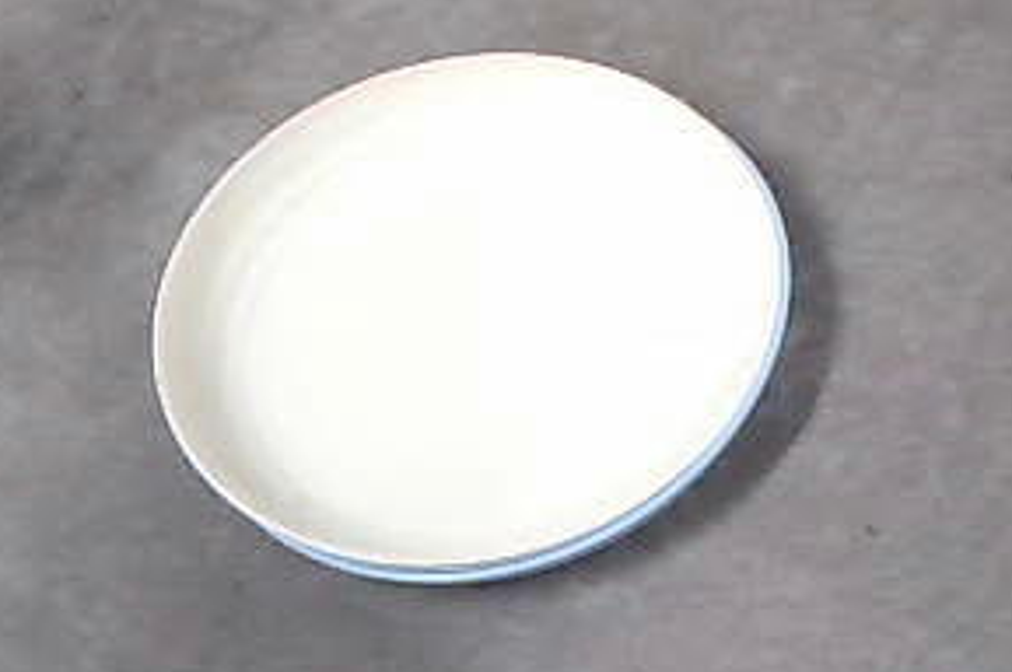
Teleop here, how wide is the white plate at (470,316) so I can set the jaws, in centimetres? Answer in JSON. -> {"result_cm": 19.4}
